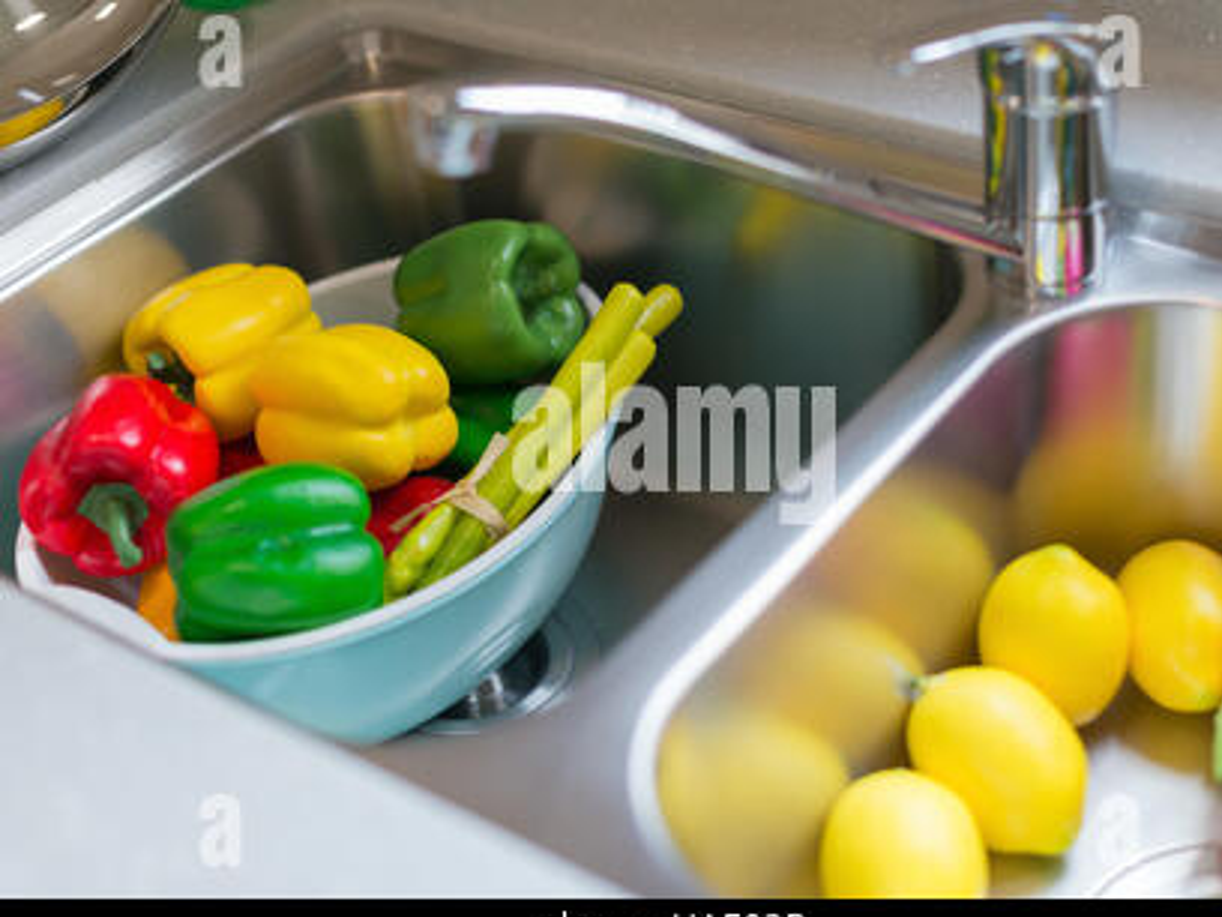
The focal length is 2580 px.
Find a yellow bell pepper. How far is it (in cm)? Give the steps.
Location: (354, 403)
Edge pixels: (253, 388), (456, 421)
Apparent size = sqrt((456 - 253)**2 + (421 - 388)**2) = 206 px
Real size ~ 8.8 cm
Distance from the camera = focal length * real size / apparent size = 2580 * 8.8 / 206 = 110.2 cm
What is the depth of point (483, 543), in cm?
107.8
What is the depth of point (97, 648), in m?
0.96
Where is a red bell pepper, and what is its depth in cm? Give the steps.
Location: (115, 474)
Edge pixels: (52, 549), (178, 400)
Apparent size = sqrt((178 - 52)**2 + (549 - 400)**2) = 195 px
Real size ~ 8.2 cm
Distance from the camera = focal length * real size / apparent size = 2580 * 8.2 / 195 = 108.5 cm
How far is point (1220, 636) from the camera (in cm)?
104.8
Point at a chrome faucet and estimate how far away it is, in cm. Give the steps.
Location: (1016, 148)
Edge pixels: (411, 118), (1100, 166)
Apparent size = sqrt((1100 - 411)**2 + (166 - 118)**2) = 691 px
Real size ~ 29.1 cm
Distance from the camera = focal length * real size / apparent size = 2580 * 29.1 / 691 = 108.7 cm
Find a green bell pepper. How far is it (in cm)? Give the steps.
Location: (274, 552)
Edge pixels: (175, 579), (369, 534)
Apparent size = sqrt((369 - 175)**2 + (579 - 534)**2) = 199 px
Real size ~ 7.9 cm
Distance from the camera = focal length * real size / apparent size = 2580 * 7.9 / 199 = 102.4 cm
